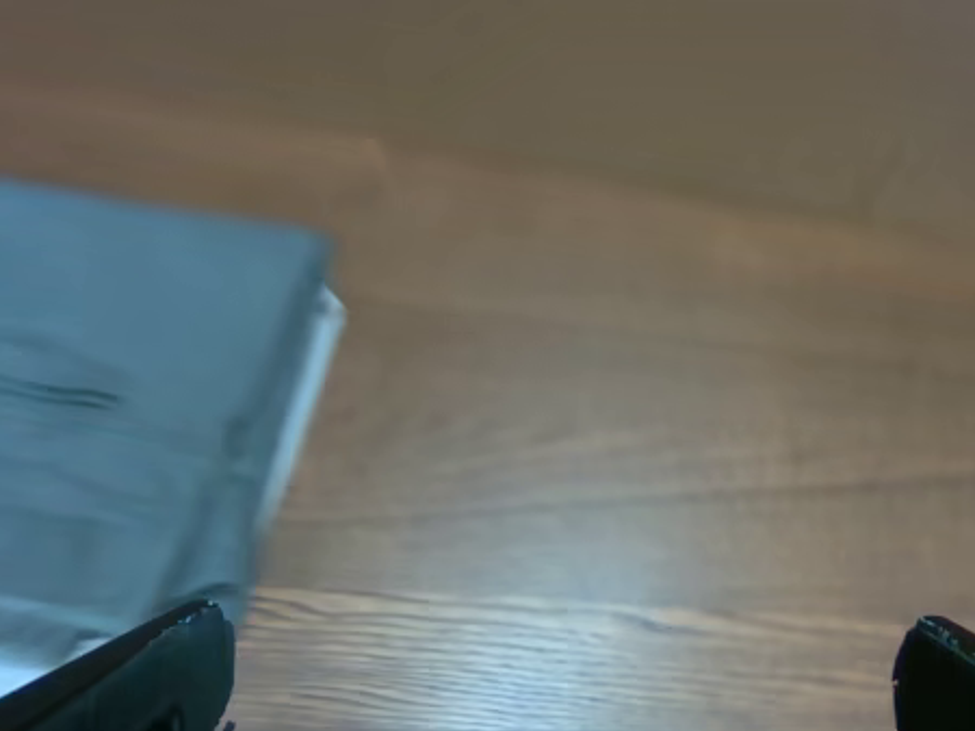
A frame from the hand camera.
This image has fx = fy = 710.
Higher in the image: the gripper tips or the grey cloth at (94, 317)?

the grey cloth at (94, 317)

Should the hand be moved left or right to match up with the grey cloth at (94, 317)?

left

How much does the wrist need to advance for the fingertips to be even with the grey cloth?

~27.8 cm

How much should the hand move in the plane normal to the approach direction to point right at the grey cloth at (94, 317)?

left: 25.2 cm; down: 5.5 cm

